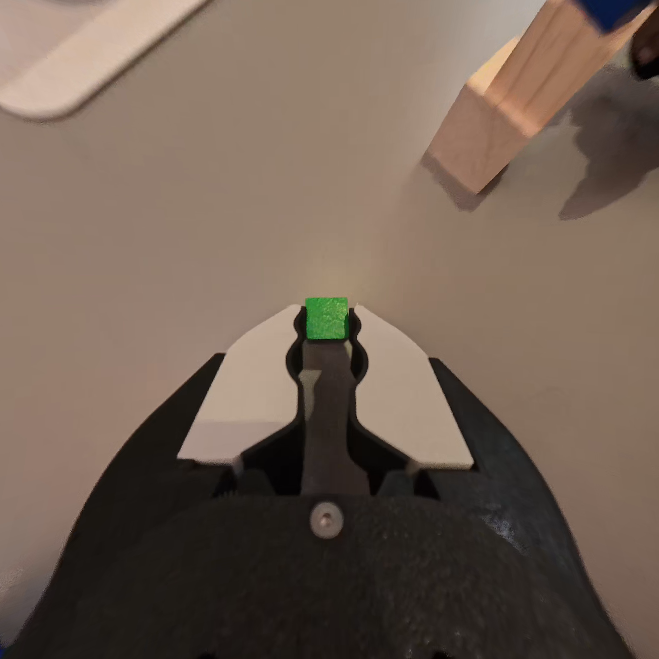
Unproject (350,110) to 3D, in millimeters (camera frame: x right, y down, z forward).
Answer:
(15, -162, 204)

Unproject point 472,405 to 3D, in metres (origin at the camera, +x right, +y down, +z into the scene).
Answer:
(0.040, 0.021, 0.077)

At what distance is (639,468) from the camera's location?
0.183 metres

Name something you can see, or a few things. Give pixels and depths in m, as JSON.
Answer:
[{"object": "small green cube", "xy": [326, 318], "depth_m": 0.128}]

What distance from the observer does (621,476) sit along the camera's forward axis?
180 millimetres

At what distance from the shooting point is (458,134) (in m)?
0.182

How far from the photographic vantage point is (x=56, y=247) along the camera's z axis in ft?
0.531

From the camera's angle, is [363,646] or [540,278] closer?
[363,646]

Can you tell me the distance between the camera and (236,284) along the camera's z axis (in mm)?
172

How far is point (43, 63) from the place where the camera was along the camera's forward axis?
0.176 metres

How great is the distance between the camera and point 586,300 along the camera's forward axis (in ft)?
0.660

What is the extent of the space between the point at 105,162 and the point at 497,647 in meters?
0.260

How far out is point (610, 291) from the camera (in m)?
0.205

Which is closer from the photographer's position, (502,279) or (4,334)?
(4,334)

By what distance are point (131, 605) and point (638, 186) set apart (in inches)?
14.65

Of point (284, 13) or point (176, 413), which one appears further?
point (284, 13)

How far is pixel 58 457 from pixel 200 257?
130 mm

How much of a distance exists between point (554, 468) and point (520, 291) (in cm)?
11.7
